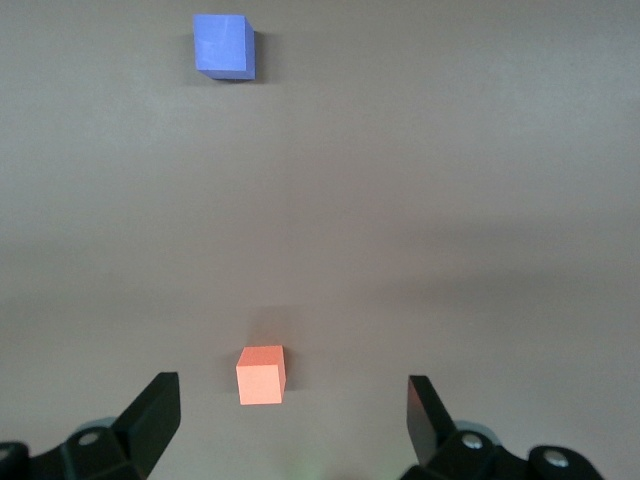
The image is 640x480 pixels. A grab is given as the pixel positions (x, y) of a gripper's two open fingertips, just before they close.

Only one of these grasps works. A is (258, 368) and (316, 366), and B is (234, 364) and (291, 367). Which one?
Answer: B

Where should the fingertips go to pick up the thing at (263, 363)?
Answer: [[237, 356], [287, 387]]

